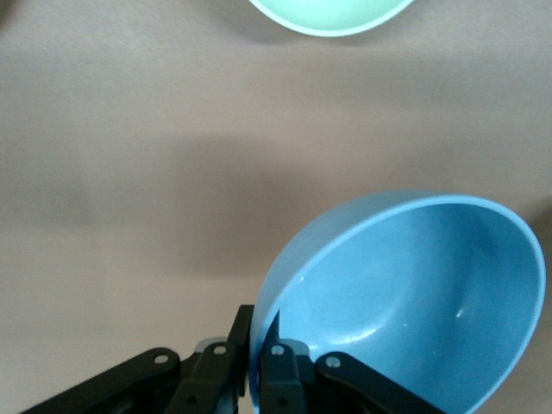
Question: camera distance: the blue bowl located at (414, 302) less than point (481, 247)?
Options: Yes | No
Answer: No

Question: From the camera, how far is point (256, 347)?
Options: 328 mm | 202 mm | 533 mm | 124 mm
Answer: 124 mm

Question: Could you check which is nearer to the camera, point (297, 52) or point (284, 15)?
Options: point (297, 52) | point (284, 15)
Answer: point (284, 15)

Question: Compared with point (295, 296), is point (190, 271) farther from the camera?
Options: No | Yes
Answer: Yes

Question: Measure the straight-line distance from point (190, 271) to the blue bowl located at (414, 302).
Options: 447 mm | 216 mm
Answer: 216 mm

